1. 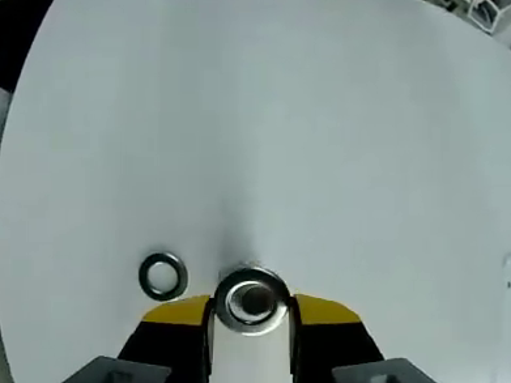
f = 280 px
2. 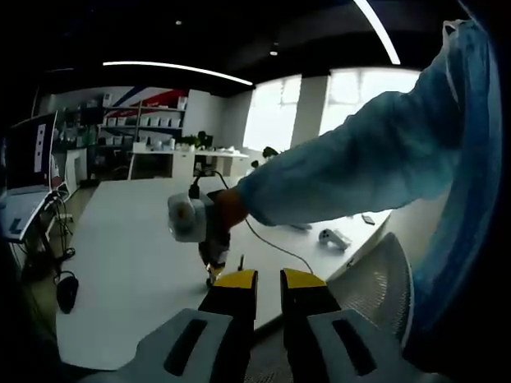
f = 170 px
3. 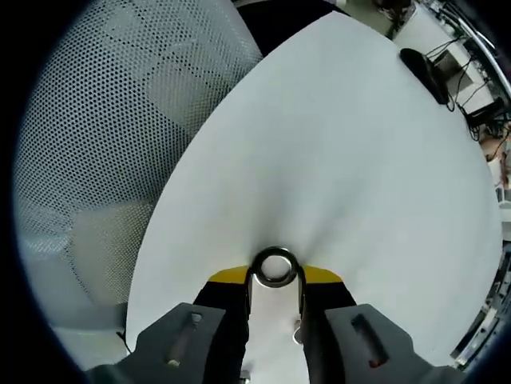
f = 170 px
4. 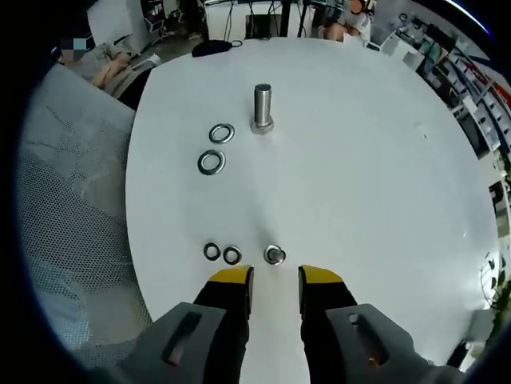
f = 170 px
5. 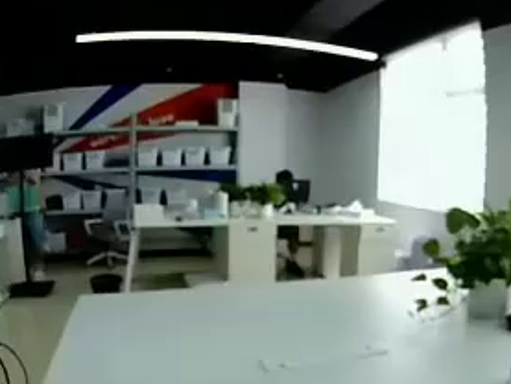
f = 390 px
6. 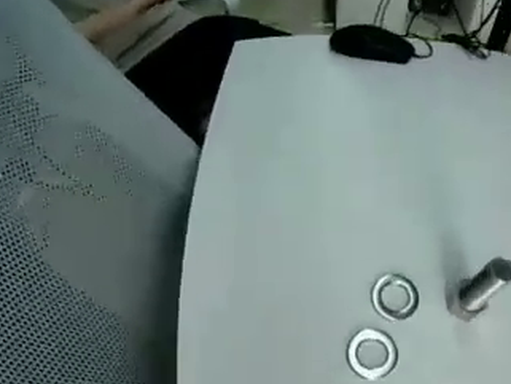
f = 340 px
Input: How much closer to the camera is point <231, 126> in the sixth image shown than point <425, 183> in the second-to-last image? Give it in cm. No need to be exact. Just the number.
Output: 349
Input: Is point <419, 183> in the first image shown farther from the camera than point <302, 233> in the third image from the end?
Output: yes
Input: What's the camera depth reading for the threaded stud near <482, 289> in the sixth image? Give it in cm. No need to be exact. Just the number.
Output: 17
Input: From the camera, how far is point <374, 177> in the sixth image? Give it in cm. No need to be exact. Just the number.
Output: 29
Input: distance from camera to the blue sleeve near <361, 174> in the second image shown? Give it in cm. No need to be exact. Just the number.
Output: 16
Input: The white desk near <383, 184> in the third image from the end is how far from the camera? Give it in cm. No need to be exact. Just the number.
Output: 20
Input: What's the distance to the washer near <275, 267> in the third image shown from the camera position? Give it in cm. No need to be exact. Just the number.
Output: 12
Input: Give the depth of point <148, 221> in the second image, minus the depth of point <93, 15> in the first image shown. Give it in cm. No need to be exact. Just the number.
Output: 37
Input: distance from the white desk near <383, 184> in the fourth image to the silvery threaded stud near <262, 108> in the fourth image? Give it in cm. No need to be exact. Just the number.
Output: 20
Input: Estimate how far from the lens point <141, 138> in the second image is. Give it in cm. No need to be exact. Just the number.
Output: 392
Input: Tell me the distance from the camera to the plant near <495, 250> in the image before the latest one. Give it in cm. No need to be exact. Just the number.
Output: 97
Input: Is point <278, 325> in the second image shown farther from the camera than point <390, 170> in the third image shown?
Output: yes
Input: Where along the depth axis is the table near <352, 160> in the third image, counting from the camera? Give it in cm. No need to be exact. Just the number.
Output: 13
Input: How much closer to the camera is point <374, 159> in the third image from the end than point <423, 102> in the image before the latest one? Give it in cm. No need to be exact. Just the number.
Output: 369
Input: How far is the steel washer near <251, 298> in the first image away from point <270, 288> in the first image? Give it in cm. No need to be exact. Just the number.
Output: 1
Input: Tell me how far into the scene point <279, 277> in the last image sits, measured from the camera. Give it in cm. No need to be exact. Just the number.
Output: 25
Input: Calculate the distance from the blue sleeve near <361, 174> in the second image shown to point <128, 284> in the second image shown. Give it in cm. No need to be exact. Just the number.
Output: 51
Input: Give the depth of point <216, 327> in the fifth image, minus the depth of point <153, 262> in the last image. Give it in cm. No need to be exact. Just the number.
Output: 65
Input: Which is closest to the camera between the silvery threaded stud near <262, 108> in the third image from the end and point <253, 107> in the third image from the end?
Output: silvery threaded stud near <262, 108> in the third image from the end
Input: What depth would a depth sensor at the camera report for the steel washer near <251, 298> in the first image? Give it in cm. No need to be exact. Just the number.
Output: 12
